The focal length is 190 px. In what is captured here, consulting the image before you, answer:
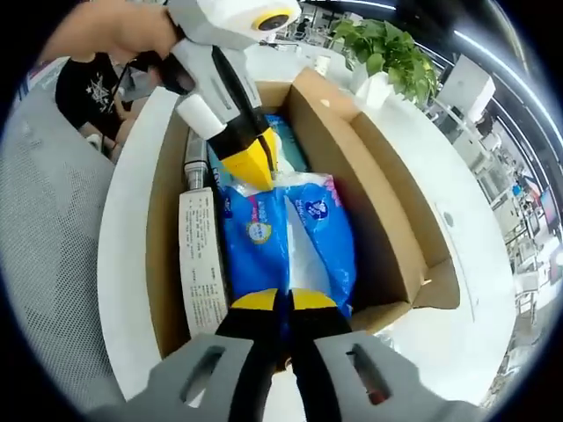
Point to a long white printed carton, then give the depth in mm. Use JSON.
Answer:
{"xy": [198, 264], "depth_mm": 108}

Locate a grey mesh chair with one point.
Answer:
(44, 264)

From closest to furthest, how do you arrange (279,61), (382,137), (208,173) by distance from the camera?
(208,173) < (382,137) < (279,61)

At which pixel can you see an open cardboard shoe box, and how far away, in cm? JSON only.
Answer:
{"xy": [374, 207], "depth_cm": 12.7}

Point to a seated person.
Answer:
(84, 113)

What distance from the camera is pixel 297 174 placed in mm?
152

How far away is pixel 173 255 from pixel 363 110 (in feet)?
1.787

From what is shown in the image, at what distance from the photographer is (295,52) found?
753mm

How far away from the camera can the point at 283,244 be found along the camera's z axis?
0.404ft

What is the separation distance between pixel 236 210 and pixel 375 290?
0.126 meters

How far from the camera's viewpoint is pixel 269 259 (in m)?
0.121

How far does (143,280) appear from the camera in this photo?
143mm

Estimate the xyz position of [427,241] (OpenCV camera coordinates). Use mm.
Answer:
(202, 46, 195)

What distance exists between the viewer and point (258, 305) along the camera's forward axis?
0.088m

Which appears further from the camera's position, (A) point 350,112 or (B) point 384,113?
(B) point 384,113

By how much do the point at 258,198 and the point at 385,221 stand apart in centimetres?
9.8

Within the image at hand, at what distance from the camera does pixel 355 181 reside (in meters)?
0.143

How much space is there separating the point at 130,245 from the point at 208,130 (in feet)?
0.547

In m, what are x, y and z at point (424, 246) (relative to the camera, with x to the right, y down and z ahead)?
(0.199, 0.054, 0.199)

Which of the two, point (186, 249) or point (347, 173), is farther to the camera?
point (347, 173)

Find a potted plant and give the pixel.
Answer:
[387,52]

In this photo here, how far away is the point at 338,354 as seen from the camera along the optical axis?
0.147ft
